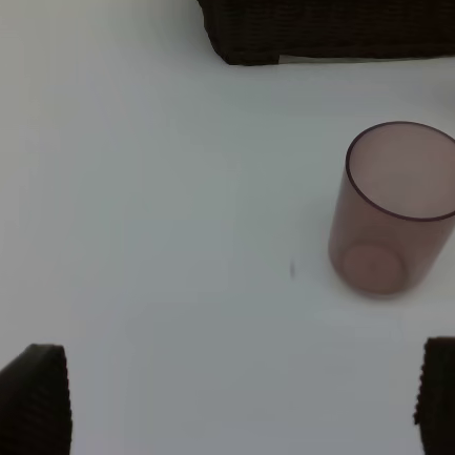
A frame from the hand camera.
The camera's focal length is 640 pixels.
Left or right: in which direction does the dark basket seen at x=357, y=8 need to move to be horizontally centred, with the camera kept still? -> left
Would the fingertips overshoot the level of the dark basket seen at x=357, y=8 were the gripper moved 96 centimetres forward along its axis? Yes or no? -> yes
